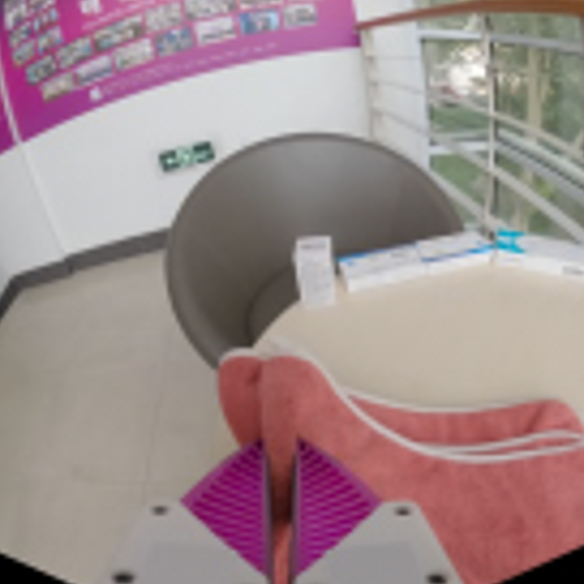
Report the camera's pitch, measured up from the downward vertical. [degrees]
55
